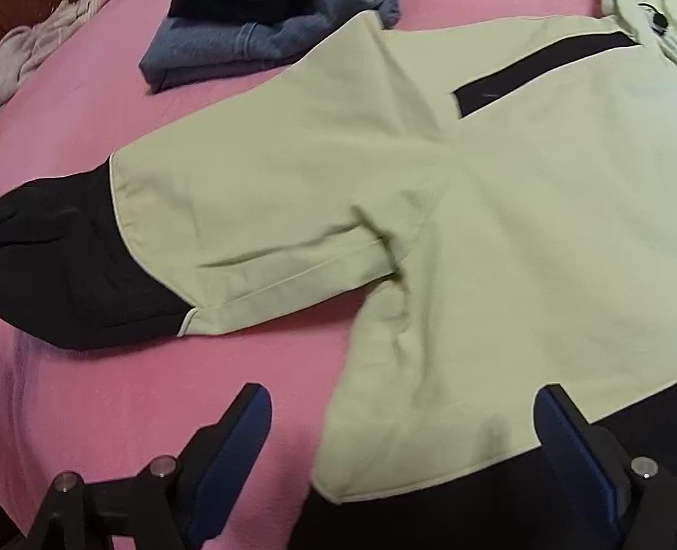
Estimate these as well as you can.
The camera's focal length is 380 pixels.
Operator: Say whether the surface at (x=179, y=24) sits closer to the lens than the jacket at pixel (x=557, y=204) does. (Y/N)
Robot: N.
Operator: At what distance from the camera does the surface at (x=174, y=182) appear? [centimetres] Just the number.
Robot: 25.5
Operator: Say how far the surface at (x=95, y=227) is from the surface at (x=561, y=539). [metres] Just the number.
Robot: 0.366
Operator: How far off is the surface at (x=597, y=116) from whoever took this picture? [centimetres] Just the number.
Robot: 18.8
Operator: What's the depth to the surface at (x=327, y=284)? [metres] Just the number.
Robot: 0.177
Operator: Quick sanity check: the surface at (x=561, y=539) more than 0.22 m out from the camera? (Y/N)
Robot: N.
